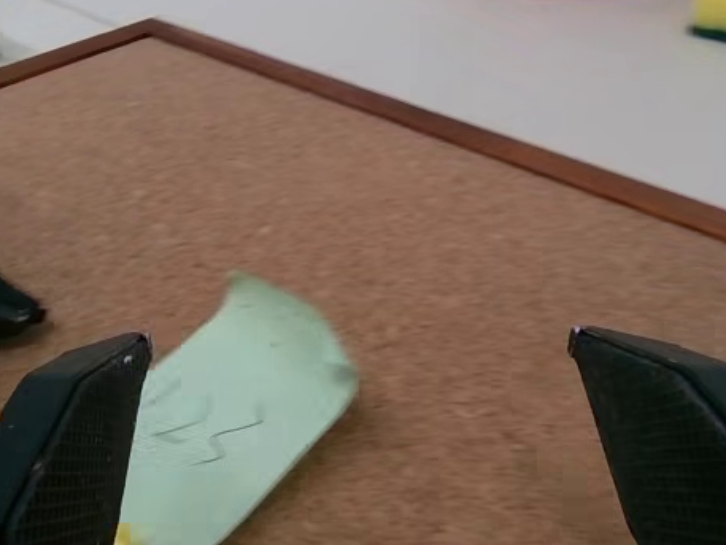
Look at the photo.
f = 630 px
The z-distance from the camera to the surface at (x=348, y=270) is 19.5 cm.
Comparing the surface at (x=146, y=529) and the surface at (x=73, y=533), the more distant object is the surface at (x=146, y=529).
Out of the surface at (x=126, y=102) and the surface at (x=393, y=175), closest to the camera is the surface at (x=393, y=175).
The distance from the camera to the surface at (x=580, y=223) comes out to 22.3 cm.
The camera is separated from the surface at (x=609, y=213) by 23.0 cm.
A straight line from the surface at (x=580, y=223) to the surface at (x=73, y=533) would be 19.5 cm long.
